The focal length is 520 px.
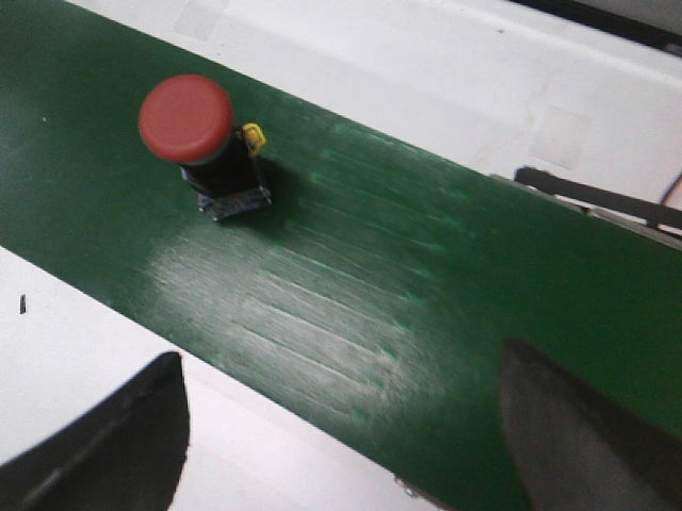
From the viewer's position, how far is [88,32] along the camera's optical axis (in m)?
0.319

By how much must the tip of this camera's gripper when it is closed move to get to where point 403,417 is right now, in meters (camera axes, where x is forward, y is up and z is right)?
(0.120, -0.047, 0.027)

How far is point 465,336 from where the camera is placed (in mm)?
245

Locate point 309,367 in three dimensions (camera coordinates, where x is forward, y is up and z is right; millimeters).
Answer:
(247, -59, -13)

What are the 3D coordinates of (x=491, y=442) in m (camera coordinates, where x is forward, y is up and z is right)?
(0.230, -0.087, 0.067)

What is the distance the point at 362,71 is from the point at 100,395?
27.4 centimetres

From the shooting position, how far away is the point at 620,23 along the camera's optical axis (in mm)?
361

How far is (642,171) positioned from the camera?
13.04 inches

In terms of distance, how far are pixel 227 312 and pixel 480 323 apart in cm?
12.2

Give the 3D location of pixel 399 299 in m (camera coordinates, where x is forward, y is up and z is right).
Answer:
(0.253, -0.027, 0.030)

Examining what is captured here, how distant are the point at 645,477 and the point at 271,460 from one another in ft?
0.874

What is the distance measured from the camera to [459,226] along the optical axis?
0.260 m

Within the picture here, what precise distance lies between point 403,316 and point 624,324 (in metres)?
0.099

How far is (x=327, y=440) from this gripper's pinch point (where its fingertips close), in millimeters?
204

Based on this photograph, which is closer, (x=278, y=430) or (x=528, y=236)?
(x=528, y=236)

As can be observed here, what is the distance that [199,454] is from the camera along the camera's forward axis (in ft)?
1.010

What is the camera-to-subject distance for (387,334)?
248mm

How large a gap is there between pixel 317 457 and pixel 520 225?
0.561ft

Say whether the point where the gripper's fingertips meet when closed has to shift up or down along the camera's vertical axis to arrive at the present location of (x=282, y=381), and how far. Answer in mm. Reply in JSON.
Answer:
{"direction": "down", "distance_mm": 33}

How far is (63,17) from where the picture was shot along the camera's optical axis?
325mm

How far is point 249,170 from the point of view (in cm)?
24.0

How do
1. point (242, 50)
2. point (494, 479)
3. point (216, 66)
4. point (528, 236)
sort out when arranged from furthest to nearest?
point (242, 50), point (216, 66), point (528, 236), point (494, 479)

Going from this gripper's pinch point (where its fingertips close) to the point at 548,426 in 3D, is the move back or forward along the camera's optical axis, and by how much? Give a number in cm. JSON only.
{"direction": "back", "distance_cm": 2.4}

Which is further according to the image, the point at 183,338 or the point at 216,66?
the point at 216,66

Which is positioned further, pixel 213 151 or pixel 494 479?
pixel 494 479

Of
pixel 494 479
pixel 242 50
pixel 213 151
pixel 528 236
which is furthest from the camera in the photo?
pixel 242 50

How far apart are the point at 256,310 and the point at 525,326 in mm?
128
